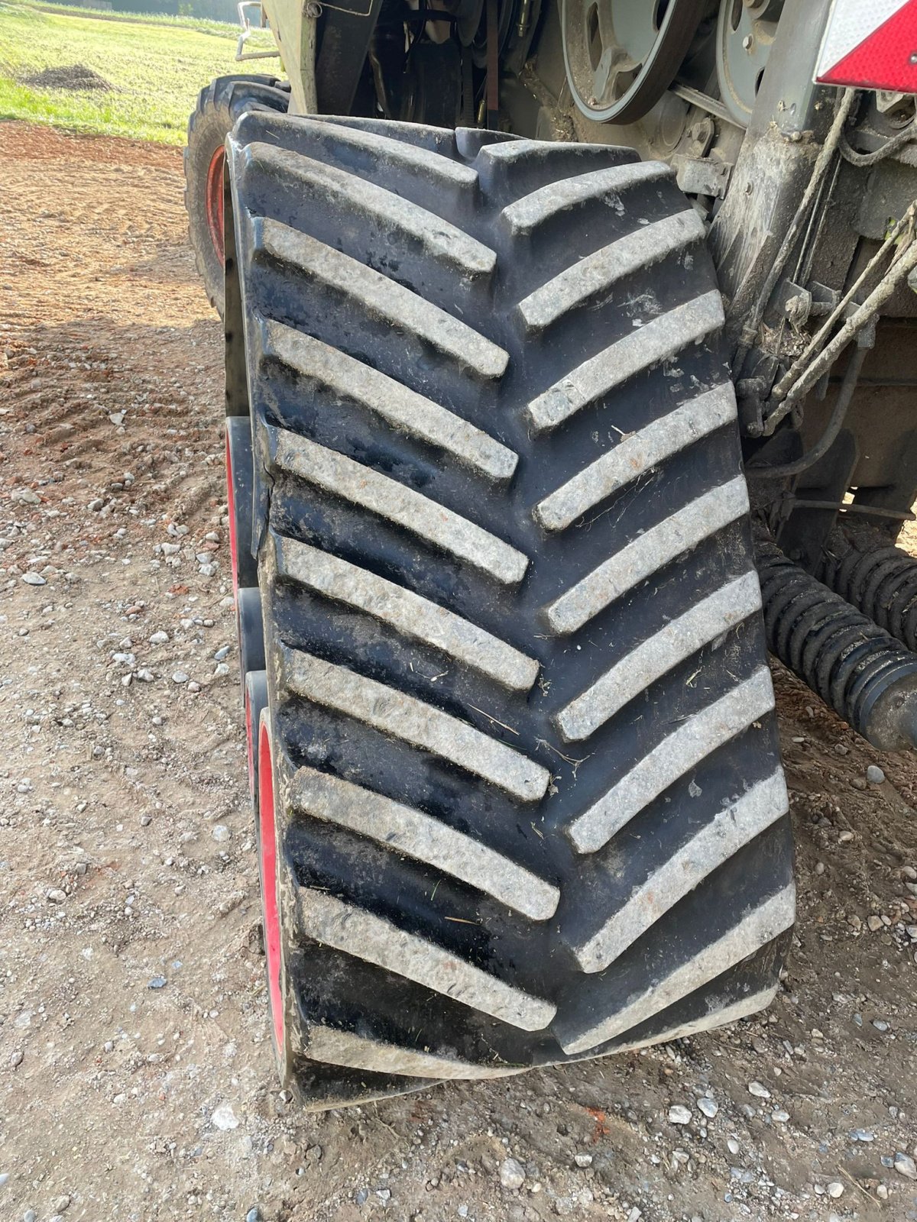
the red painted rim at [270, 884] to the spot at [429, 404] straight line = 0.70 m
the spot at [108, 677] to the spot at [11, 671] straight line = 0.18 m
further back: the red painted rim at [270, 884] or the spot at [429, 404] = the red painted rim at [270, 884]
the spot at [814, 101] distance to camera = 1.68 m
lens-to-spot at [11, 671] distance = 2.68 m
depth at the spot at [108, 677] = 2.69 m
